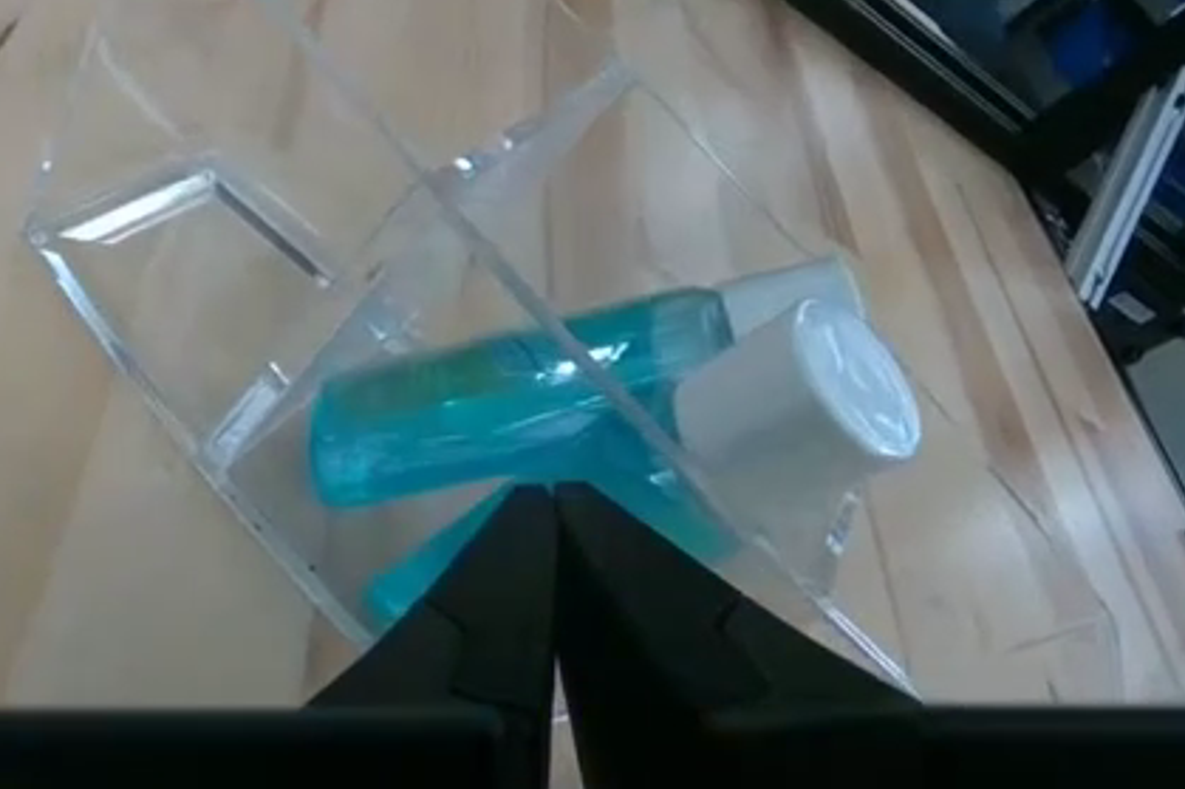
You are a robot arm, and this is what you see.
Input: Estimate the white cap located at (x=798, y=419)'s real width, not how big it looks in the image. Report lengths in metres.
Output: 0.026 m
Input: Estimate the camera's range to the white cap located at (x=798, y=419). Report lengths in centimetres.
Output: 10.3 cm
